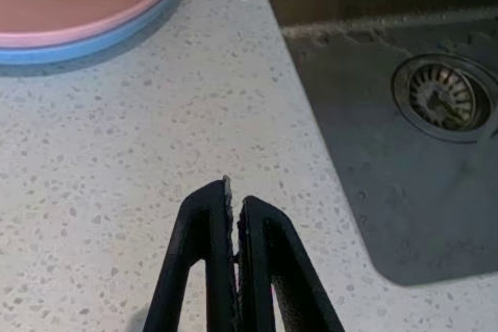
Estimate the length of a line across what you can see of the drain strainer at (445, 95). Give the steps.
Actual size ≈ 9.7 cm
Opposite edges: (394, 73), (490, 115)
Size in the image = √((490 - 394)² + (115 - 73)²) = 105 px
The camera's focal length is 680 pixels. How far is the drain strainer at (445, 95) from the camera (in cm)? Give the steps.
Distance = focal length · actual size / size in the image = 680 · 9.7 / 105 = 62.8 cm
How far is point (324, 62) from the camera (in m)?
0.669
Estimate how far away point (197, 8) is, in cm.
37.1
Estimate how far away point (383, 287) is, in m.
0.286
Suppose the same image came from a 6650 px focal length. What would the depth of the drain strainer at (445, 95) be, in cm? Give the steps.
Distance = focal length · actual size / size in the image = 6650 · 9.7 / 105 = 614.3 cm
